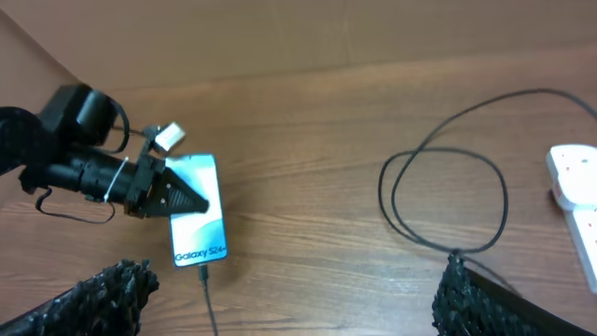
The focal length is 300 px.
> How far are the gripper fingertips from the phone at <198, 230>? Measure in cm. Return JSON.
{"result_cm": 36}
